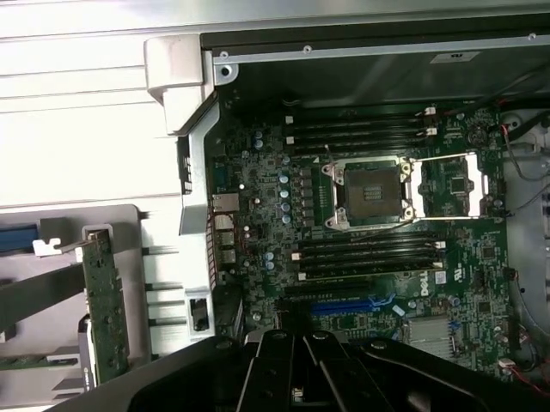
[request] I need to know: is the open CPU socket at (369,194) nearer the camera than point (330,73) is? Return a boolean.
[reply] false
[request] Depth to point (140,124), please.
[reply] 37 centimeters
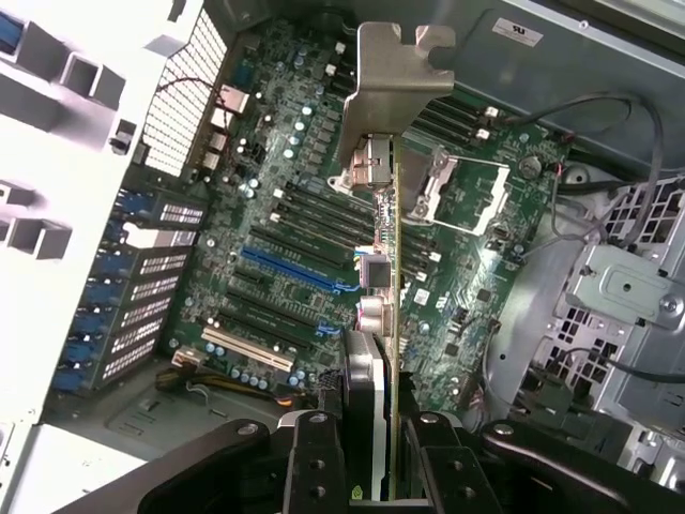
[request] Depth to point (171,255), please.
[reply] 34 centimeters
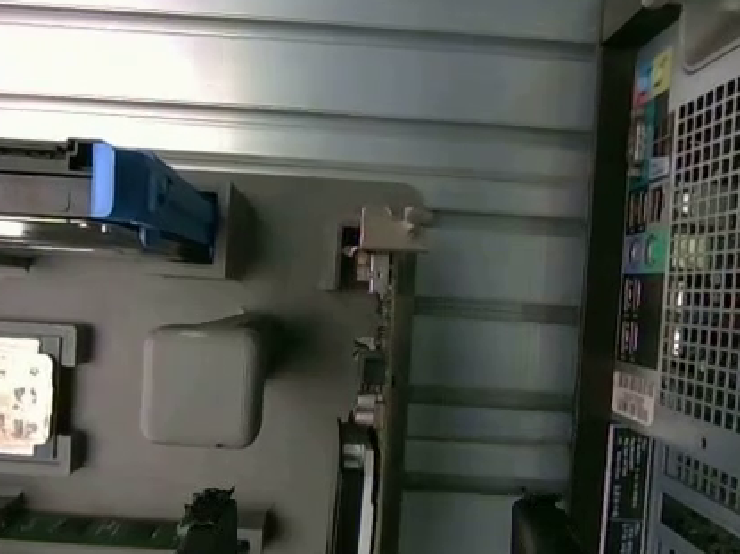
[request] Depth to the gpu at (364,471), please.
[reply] 23 centimeters
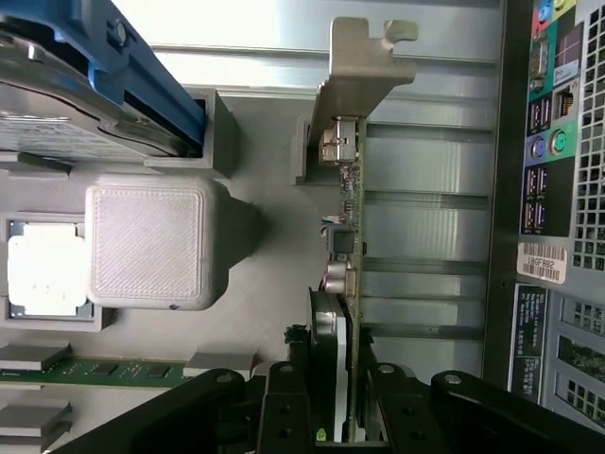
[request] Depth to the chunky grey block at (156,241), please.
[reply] 8 centimeters
